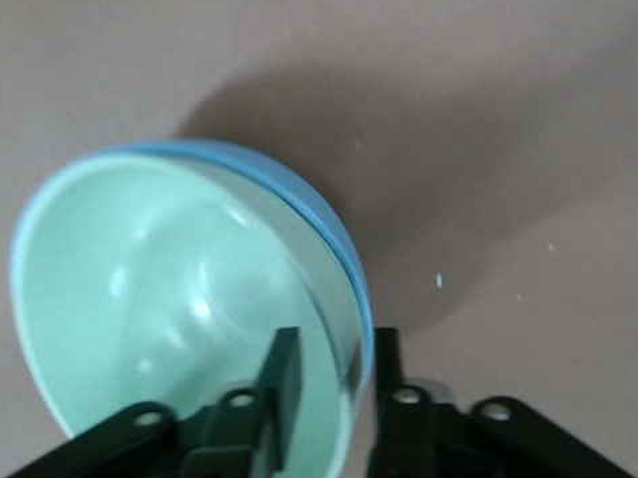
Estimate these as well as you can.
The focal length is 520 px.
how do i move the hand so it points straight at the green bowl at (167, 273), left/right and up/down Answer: left: 67 mm / up: 14 mm
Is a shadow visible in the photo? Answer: Yes, a shadow is visible.
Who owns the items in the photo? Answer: The photo does not show that.
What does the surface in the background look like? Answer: It is a plain, greyish-beige surface with a few small pale specks.
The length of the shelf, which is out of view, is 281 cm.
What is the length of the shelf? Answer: 281 cm.
